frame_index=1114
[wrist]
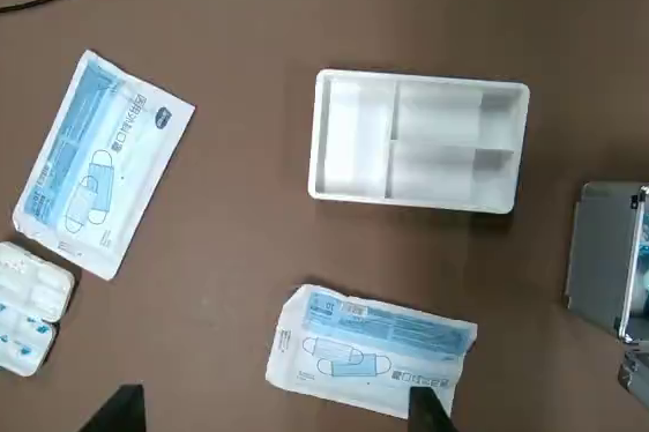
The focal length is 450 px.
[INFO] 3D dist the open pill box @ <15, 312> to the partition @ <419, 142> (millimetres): 563
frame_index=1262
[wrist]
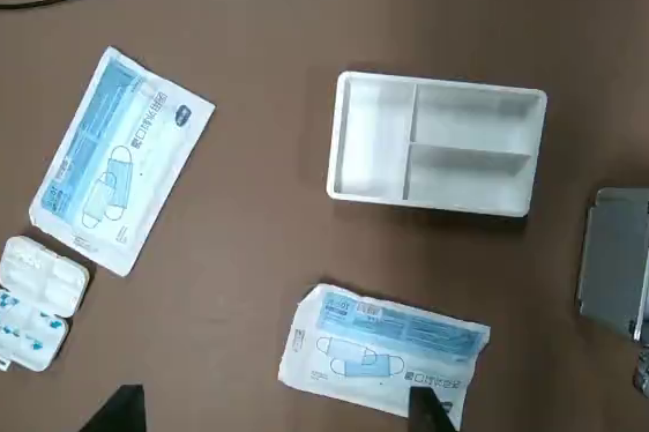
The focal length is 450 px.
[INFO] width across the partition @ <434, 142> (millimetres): 148
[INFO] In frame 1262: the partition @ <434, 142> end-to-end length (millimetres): 238
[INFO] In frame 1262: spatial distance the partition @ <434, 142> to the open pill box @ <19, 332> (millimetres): 590
